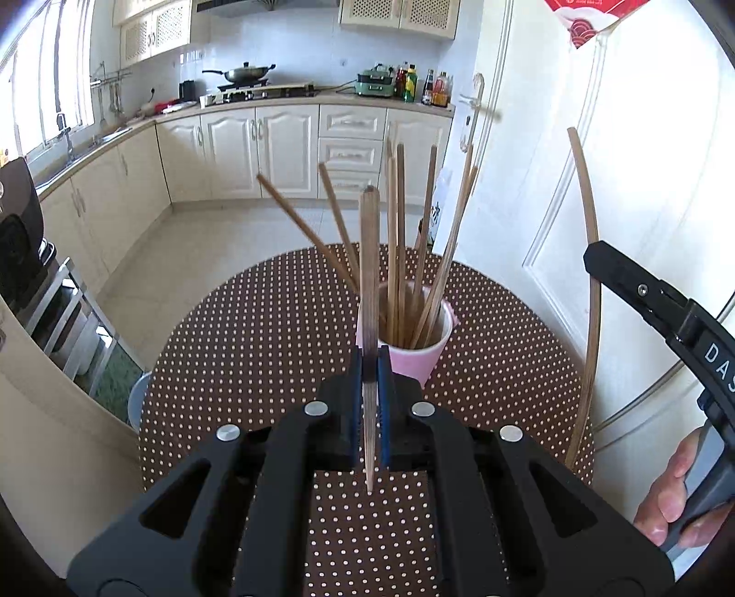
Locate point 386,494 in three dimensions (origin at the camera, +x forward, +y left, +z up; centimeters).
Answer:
(20.5, -1.3, -18.7)

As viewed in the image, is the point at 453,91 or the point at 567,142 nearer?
the point at 567,142

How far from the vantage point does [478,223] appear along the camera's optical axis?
0.69 metres

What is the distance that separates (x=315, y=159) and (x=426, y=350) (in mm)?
1612

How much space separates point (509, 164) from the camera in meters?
0.54

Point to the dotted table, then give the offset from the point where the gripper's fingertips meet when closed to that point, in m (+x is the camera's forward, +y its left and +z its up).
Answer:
(230,349), offset (0.166, 0.163, -0.039)

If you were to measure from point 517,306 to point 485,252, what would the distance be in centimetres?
31.6

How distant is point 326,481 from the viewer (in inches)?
8.26

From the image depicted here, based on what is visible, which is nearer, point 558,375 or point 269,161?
point 558,375

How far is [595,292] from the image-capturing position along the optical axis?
0.351 feet

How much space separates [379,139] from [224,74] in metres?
1.14

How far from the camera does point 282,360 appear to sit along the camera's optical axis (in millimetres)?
296

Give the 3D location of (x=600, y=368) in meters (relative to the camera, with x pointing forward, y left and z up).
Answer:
(0.326, -0.360, -0.130)

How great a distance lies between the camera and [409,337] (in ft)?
0.78

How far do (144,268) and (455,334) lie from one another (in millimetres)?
1672

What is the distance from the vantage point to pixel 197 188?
63.40 inches

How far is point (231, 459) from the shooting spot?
5.7cm

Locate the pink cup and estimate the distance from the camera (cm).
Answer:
(414, 355), 20.1 cm

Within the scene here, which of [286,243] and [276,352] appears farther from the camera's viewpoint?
[286,243]
